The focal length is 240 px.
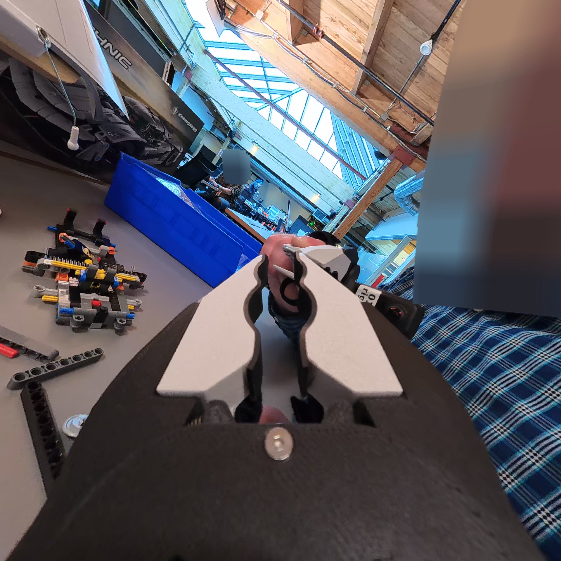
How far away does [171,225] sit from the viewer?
43.8 centimetres

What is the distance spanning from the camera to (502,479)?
159 mm

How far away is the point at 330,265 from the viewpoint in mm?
197

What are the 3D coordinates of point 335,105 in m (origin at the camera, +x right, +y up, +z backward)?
(0.896, 2.840, -3.829)

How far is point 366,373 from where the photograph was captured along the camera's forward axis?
2.65 inches

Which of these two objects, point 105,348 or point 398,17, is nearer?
point 105,348

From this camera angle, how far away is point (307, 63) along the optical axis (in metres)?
3.656

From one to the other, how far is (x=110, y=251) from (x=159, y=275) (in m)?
0.076

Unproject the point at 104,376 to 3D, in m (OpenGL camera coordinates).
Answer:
(-0.139, -0.075, -0.186)

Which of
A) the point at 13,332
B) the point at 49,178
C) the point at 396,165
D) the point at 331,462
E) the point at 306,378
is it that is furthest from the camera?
the point at 396,165

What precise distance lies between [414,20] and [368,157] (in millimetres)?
2441

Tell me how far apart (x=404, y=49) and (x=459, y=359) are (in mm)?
4132

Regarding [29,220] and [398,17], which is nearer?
[29,220]

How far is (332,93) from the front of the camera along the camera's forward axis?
3812 mm

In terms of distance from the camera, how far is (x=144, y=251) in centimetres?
39.7

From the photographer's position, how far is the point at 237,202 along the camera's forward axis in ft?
14.649

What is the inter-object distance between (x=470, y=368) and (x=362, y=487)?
0.247 meters

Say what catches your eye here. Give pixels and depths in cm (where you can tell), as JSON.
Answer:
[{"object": "plaid sleeve", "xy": [485, 394], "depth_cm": 19.7}, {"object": "blue bin", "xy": [182, 224], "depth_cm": 43.4}, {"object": "part-built Lego chassis", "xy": [85, 279], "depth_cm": 22.5}, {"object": "grey table", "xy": [182, 303]}]
